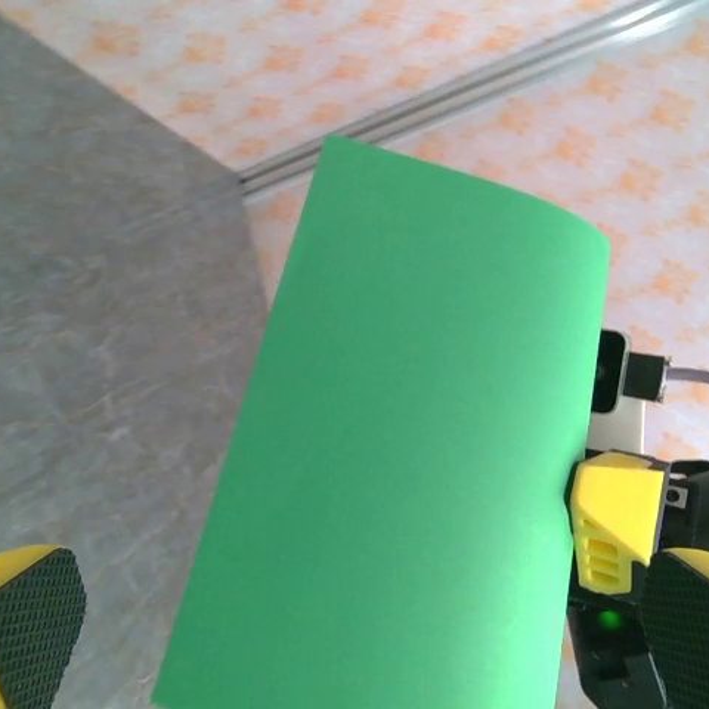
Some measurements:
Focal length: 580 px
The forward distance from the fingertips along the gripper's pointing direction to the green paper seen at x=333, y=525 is 6.3cm.
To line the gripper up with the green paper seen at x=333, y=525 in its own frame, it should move 0.8cm left and 4.8cm down.
